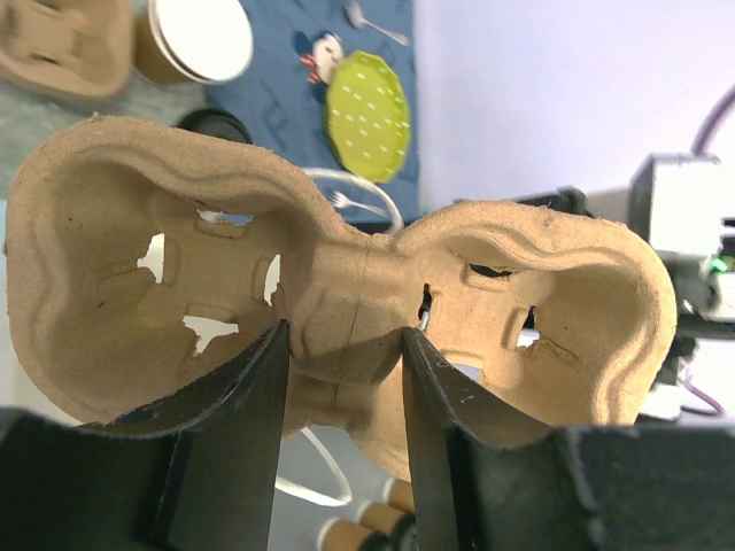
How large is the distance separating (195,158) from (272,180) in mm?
22

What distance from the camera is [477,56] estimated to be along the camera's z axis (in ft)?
2.544

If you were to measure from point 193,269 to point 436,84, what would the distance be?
78.2 cm

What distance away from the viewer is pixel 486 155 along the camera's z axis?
2.667 feet

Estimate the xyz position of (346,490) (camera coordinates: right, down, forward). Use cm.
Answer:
(-3.3, 35.7, 75.2)

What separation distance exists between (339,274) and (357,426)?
0.059m

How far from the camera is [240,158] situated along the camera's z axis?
0.129 metres

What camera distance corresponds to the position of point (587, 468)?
0.102ft

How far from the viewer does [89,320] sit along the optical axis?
154 millimetres

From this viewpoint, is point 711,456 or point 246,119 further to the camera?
point 246,119

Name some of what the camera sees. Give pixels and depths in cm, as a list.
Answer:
- fork [350,203]: 69.9 cm
- held cup carrier [345,264]: 13.9 cm
- black lid [213,121]: 41.1 cm
- paper cup [198,35]: 38.8 cm

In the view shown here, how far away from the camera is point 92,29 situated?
1.252 ft

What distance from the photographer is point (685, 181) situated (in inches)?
6.70

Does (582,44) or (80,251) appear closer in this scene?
(80,251)

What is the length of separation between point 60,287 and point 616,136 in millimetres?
745

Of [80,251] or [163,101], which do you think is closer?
[80,251]

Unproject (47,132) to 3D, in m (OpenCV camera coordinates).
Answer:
(-0.285, -0.131, 0.398)

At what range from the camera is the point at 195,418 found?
0.233ft
